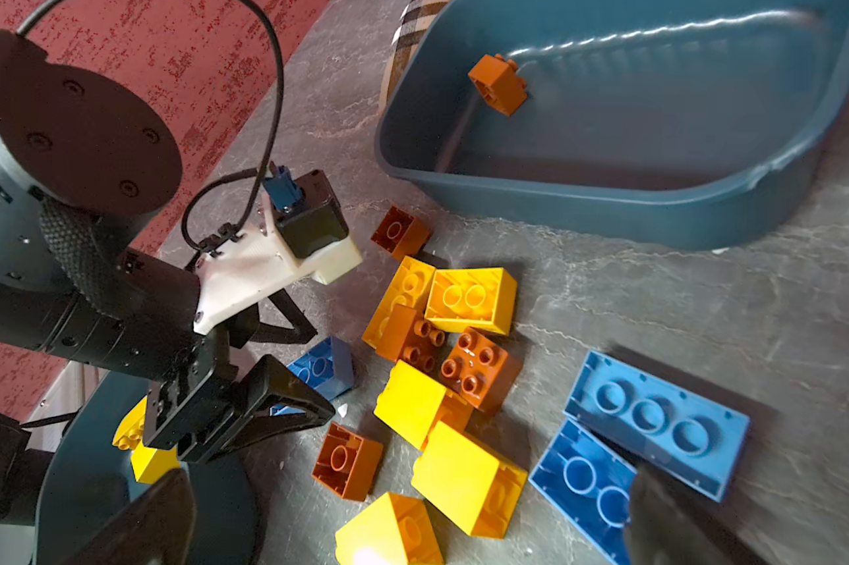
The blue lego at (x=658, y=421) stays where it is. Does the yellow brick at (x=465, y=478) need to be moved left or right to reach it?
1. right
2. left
1.
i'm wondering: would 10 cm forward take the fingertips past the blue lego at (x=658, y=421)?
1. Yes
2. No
1.
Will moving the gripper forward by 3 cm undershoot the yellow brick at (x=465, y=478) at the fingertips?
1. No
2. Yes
2.
